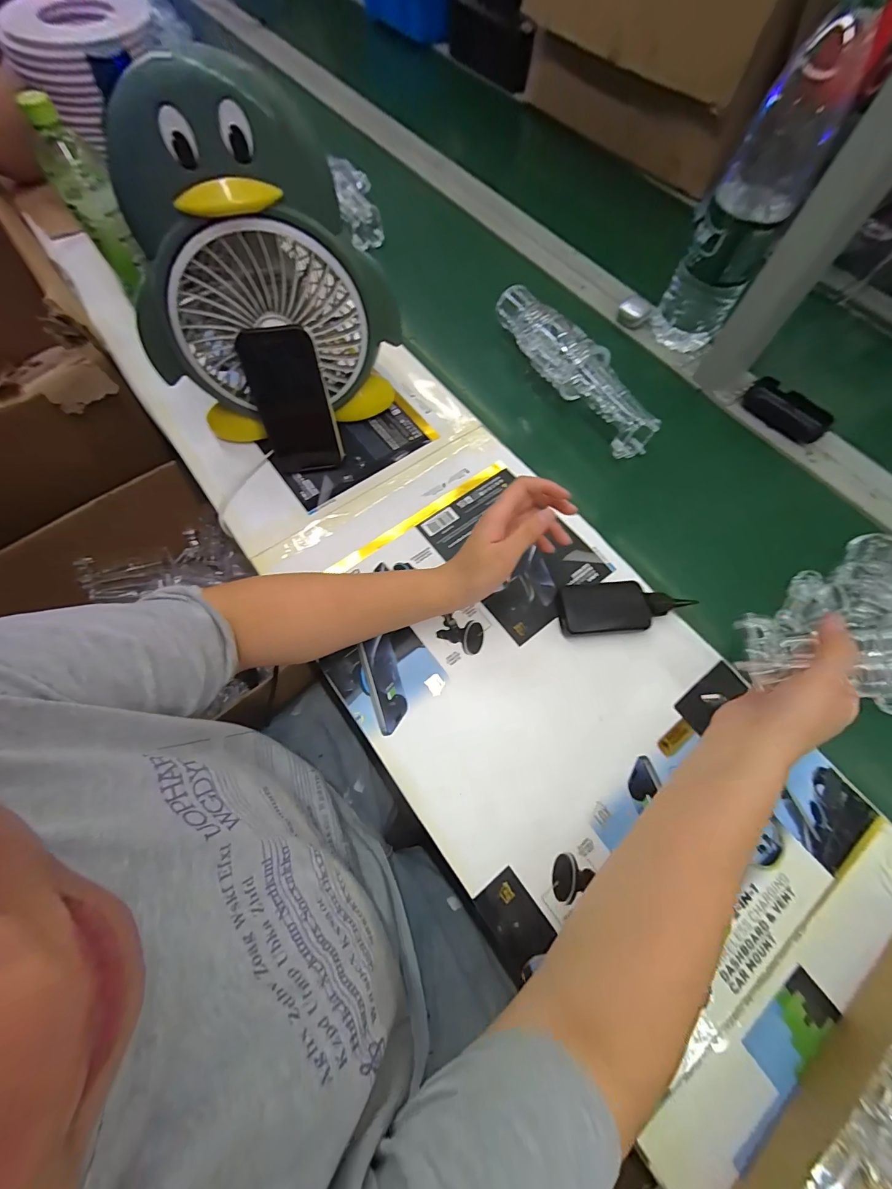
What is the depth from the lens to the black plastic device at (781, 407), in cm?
57.0
